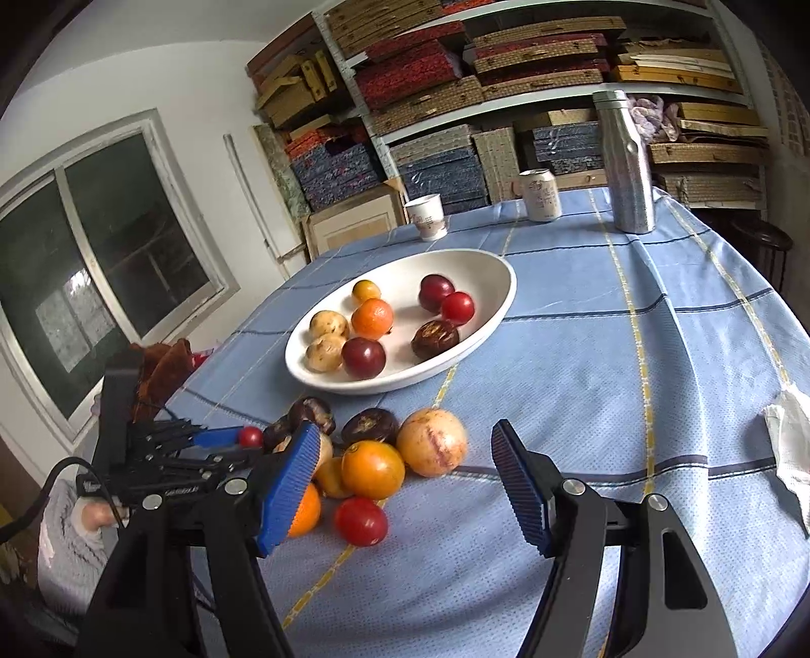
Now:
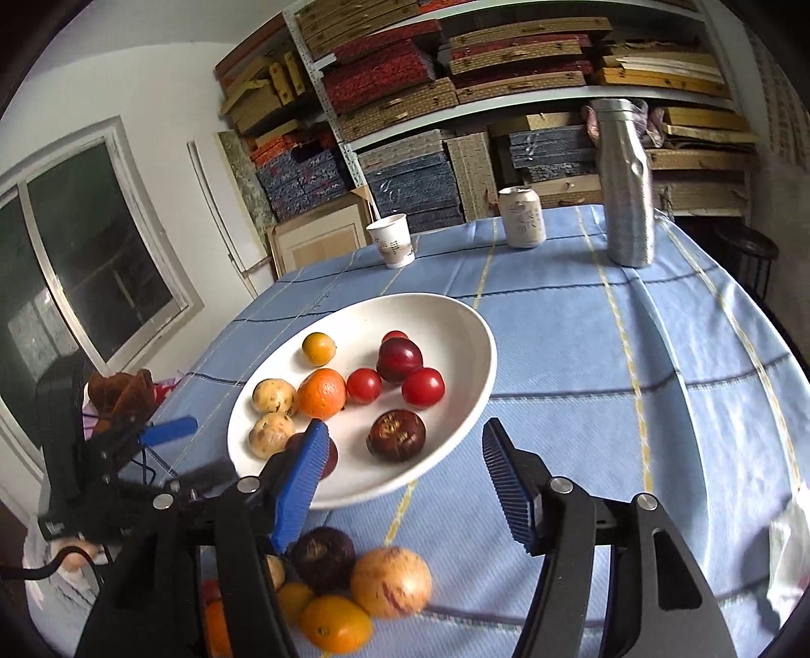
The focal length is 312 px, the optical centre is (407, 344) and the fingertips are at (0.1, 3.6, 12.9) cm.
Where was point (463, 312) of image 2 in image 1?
[490, 258]
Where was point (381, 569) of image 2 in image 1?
[426, 417]
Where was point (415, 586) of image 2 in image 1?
[454, 437]
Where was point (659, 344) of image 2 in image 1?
[651, 282]
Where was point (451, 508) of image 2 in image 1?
[481, 392]
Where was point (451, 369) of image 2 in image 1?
[480, 297]
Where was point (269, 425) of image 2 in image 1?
[326, 340]
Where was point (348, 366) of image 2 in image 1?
[392, 303]
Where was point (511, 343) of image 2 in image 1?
[528, 285]
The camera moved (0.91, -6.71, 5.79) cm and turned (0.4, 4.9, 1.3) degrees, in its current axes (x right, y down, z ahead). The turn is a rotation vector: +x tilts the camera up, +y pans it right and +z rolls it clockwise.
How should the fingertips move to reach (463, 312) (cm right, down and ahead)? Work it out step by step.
Match in image 1: (490, 258)
Lens distortion: too large to triangulate
Estimated depth ≈ 28.8 cm
Right of the camera = (x - centre x) × depth / focal length = (463 - 407) × 28.8 / 312 = 5.2 cm
Down from the camera = (y - centre y) × depth / focal length = (312 - 344) × 28.8 / 312 = -3.0 cm
Offset = (right, down, depth) - fingertips = (5.2, -3.0, 28.8) - (0.1, 3.6, 12.9) = (5.1, -6.6, 15.9) cm
Between the fingers? no
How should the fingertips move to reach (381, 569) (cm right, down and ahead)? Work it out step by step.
Match in image 1: (426, 417)
Lens distortion: too large to triangulate
Estimated depth ≈ 12.6 cm
Right of the camera ≈ -1.3 cm
Down from the camera ≈ 11.3 cm
Offset = (right, down, depth) - fingertips = (-1.3, 11.3, 12.6) - (0.1, 3.6, 12.9) = (-1.4, 7.7, -0.3) cm
Between the fingers? no
